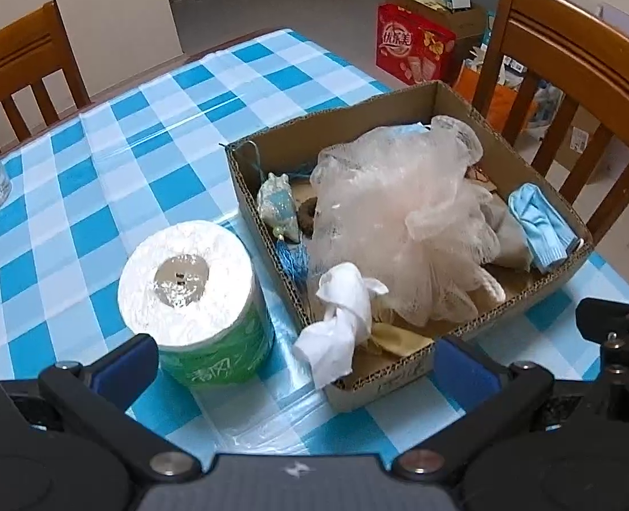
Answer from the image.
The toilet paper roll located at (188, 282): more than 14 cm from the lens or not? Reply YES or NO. YES
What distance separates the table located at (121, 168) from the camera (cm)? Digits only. 48.2
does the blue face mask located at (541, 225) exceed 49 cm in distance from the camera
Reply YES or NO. NO
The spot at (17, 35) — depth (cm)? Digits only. 63.2
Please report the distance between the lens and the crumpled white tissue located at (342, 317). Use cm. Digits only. 25.6
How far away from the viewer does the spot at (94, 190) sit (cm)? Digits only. 46.4
